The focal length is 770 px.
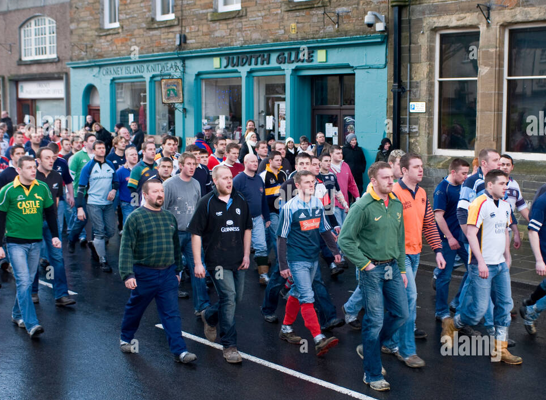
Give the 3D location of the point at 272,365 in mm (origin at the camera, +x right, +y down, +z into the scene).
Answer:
(-9, 1649, 7675)

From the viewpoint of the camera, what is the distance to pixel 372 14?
57.5 ft

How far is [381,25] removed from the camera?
57.2 ft

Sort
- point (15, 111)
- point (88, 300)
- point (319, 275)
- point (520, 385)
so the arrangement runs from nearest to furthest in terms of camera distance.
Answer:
point (520, 385) < point (319, 275) < point (88, 300) < point (15, 111)

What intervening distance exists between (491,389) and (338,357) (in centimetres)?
166

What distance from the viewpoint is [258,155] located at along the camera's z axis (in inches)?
519

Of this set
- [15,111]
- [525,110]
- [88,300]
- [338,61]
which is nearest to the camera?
[88,300]

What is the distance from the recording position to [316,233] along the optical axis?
8215mm

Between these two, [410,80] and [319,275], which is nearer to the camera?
[319,275]

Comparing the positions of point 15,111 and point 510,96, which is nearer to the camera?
point 510,96

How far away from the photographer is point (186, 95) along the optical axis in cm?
2319

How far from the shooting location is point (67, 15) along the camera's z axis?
2790 cm

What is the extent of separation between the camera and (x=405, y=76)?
17.4m

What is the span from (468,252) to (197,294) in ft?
10.6

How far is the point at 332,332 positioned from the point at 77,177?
22.6 ft

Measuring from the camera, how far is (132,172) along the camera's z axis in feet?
39.1

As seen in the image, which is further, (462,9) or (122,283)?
(462,9)

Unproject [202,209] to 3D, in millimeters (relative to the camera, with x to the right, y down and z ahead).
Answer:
(-715, 99, 7924)

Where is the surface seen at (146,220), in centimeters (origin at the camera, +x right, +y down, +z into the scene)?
(-125, 21, 775)

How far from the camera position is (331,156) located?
12331mm

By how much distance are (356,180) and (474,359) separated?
1034 cm

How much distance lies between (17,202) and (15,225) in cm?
28

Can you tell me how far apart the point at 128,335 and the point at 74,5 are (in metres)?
21.5
